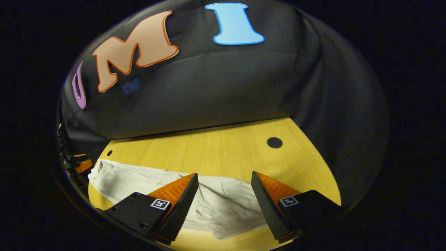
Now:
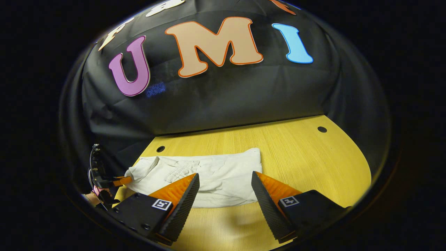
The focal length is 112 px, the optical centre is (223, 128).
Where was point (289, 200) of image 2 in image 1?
on the gripper
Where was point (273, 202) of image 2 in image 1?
on the gripper
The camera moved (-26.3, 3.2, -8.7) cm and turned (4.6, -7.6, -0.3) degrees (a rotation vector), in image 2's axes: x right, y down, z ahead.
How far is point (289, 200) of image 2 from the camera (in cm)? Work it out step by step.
Same point in image 1: it moves with the camera, so can't triangulate
Estimated depth ≈ 6.3 cm
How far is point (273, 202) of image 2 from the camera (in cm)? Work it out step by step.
Same point in image 1: it moves with the camera, so can't triangulate
Estimated depth ≈ 7.2 cm
